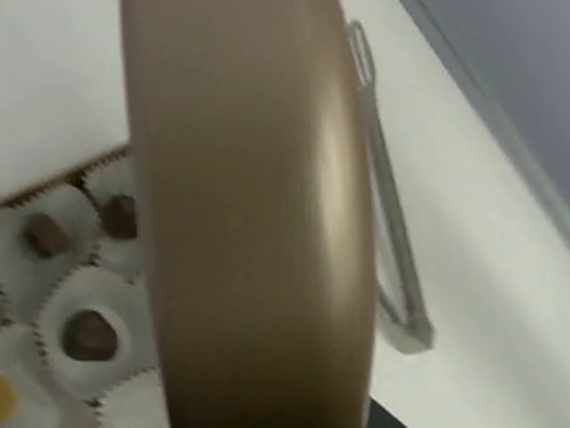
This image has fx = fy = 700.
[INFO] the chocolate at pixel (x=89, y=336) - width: 3.0 cm
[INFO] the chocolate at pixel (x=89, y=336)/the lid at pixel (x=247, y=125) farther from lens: The chocolate
